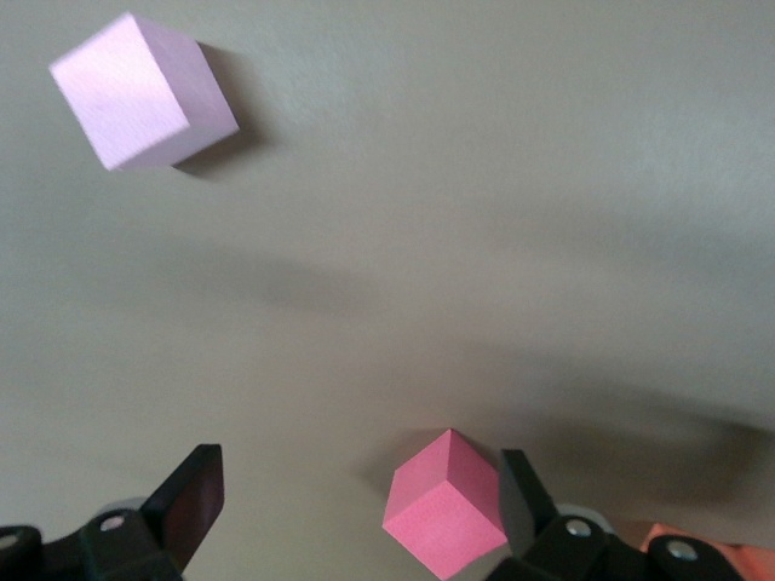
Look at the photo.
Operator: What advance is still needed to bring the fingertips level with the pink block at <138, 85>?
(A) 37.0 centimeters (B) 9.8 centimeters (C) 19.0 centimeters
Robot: (B)
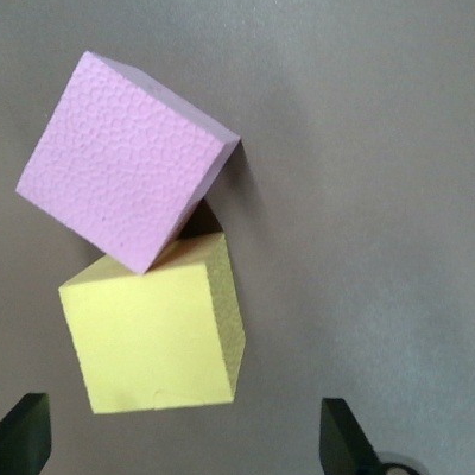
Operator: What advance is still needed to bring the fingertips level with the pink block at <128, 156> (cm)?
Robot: 0.8 centimeters
